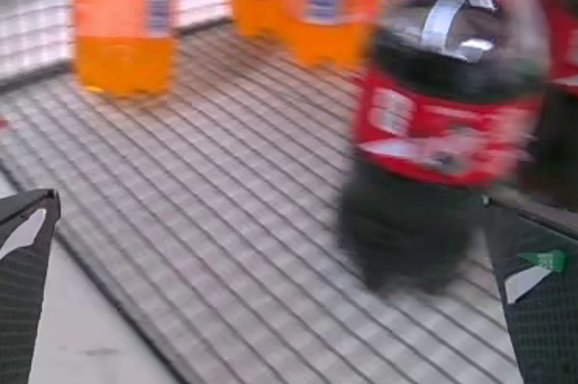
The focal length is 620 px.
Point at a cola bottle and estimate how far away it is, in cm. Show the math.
Position in the image: (452, 81)
Opposite edges: (368, 64), (536, 106)
Apparent span = sqrt((536 - 368)^2 + (106 - 64)^2) = 173 px
Actual span ≈ 5.9 cm
Distance from the camera = focal length * actual span / apparent span = 620 * 5.9 / 173 = 21.1 cm
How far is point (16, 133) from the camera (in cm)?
35.5
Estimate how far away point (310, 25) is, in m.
0.39
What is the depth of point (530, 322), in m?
0.09
